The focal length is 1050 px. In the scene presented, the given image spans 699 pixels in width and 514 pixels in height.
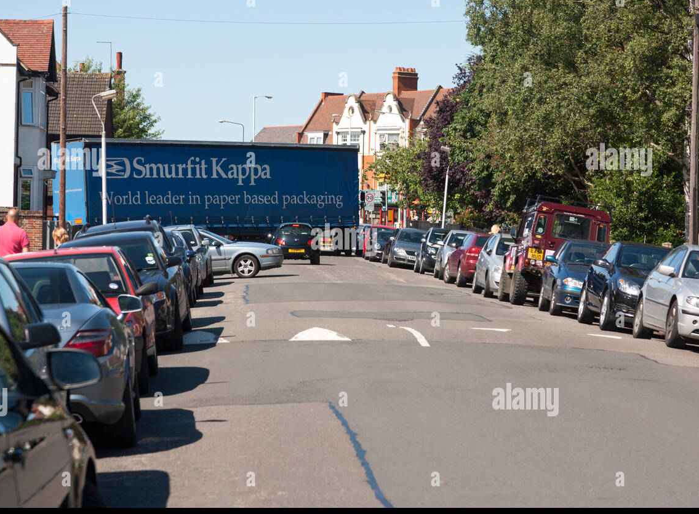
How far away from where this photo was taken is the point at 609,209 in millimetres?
32468

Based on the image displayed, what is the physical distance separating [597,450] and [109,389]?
352 cm

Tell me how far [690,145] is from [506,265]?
6.24 meters

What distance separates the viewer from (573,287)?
21144 mm

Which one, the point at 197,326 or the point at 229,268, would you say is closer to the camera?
the point at 197,326

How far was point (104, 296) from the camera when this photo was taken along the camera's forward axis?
1126cm

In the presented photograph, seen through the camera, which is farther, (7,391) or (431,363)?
(431,363)

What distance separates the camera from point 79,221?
42.0 meters

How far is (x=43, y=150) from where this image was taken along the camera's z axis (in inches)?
1770

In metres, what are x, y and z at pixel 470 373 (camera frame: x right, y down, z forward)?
(1.35, 1.30, 11.67)

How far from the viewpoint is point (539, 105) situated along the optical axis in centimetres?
3516

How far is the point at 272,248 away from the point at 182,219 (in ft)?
48.9

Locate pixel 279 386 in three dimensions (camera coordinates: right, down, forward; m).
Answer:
(-0.72, 1.32, 10.63)

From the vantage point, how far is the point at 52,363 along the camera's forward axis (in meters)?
4.64

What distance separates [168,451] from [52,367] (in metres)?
3.12

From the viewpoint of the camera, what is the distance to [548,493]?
20.5 ft

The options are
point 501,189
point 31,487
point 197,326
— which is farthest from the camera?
point 501,189

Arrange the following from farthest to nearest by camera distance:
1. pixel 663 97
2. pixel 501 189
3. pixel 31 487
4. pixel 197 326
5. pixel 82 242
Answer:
pixel 501 189, pixel 663 97, pixel 197 326, pixel 82 242, pixel 31 487

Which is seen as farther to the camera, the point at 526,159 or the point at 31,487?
the point at 526,159

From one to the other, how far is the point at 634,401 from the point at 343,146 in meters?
38.8

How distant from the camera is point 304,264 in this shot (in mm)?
41803

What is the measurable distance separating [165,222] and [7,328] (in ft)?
132

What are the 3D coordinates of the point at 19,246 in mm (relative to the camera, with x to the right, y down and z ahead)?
(-5160, -168, 16335)
